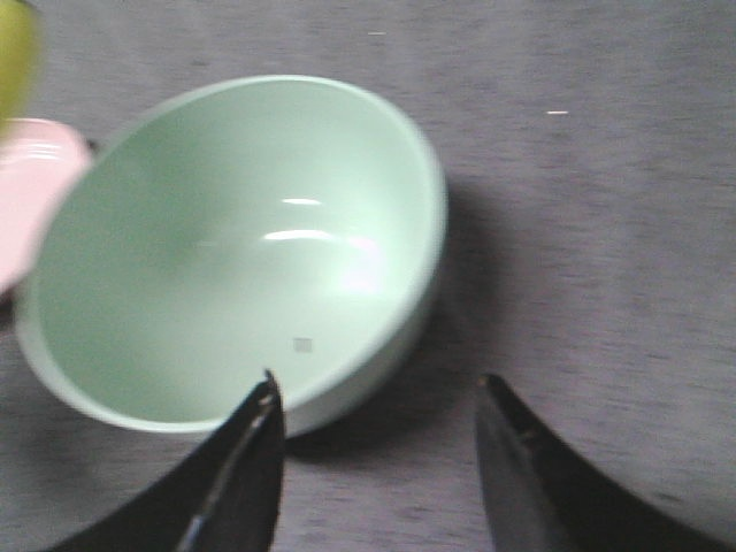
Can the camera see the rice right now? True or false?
False
